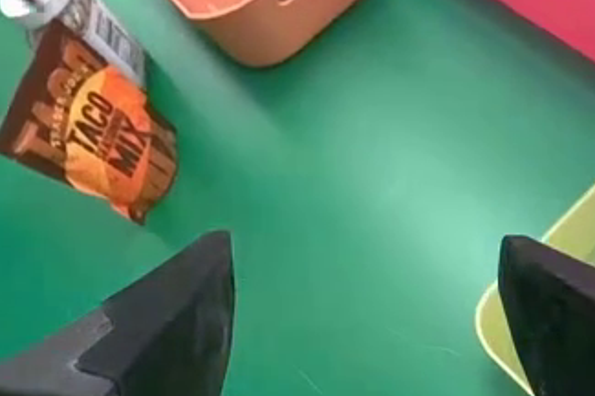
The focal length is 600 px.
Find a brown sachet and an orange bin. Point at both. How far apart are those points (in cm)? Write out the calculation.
Brown sachet: at (85, 132), depth ≈ 33.8 cm
Orange bin: at (260, 22), depth ≈ 36.5 cm
Difference across the image ≈ 11.9 cm
Depth difference = 36.5 - 33.8 = 2.7 cm
Straight-line distance = √(difference across the image² + depth difference²) = √(11.9² + 2.7²) = 12.2 cm
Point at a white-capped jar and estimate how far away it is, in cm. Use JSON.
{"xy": [74, 6], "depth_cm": 37.7}
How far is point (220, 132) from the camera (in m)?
0.412
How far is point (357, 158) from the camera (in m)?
0.370
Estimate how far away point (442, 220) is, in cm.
33.5
